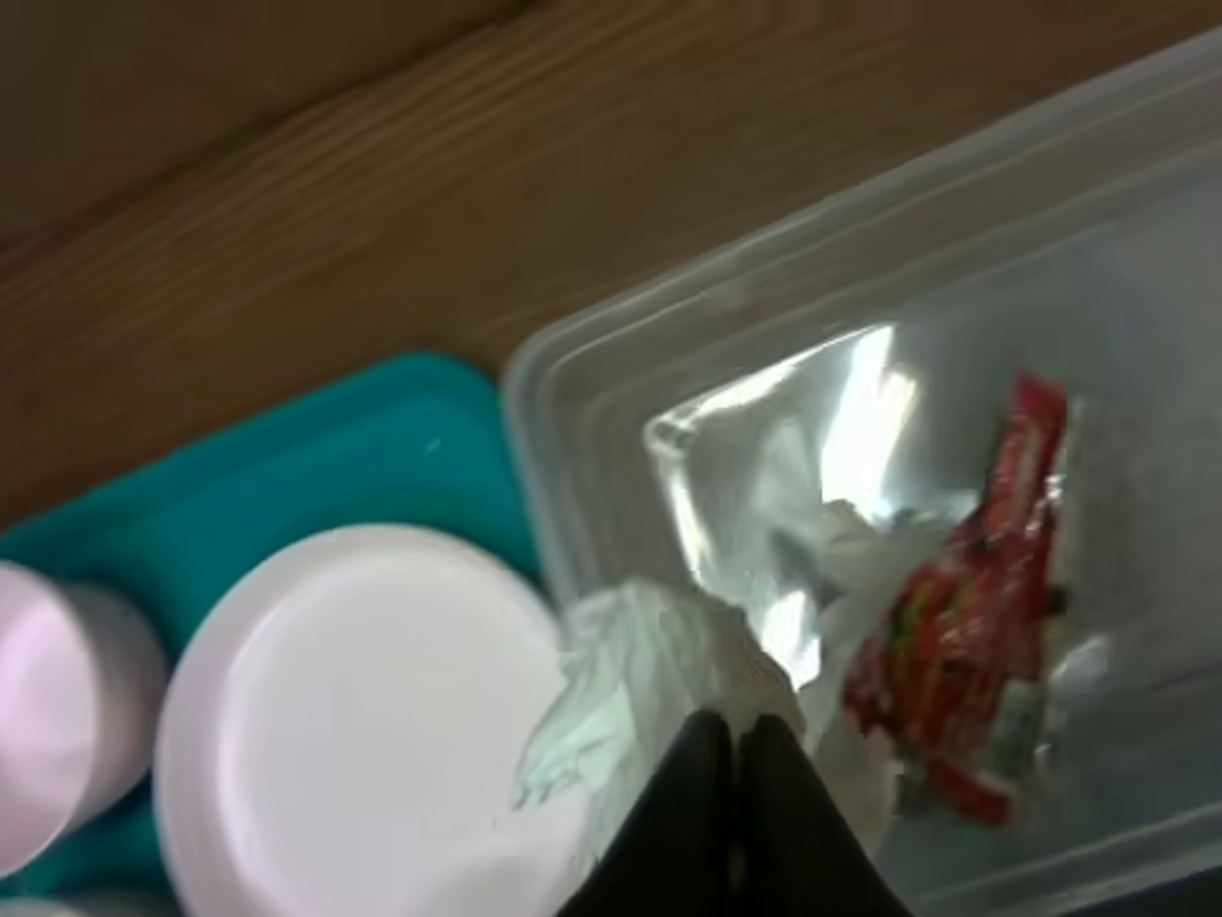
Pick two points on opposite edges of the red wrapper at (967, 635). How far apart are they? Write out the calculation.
True span ≈ 13.0 cm
Opposite edges: (922, 774), (1050, 387)
Apparent span = sqrt((1050 - 922)^2 + (774 - 387)^2) = 408 px
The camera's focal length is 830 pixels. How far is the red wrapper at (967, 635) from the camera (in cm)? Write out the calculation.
Depth = focal length * true span / apparent span = 830 * 13.0 / 408 = 26.4 cm
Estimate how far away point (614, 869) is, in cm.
6.1
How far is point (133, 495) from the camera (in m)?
0.360
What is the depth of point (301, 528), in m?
0.353
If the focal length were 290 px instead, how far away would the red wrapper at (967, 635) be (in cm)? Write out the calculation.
Depth = focal length * true span / apparent span = 290 * 13.0 / 408 = 9.2 cm
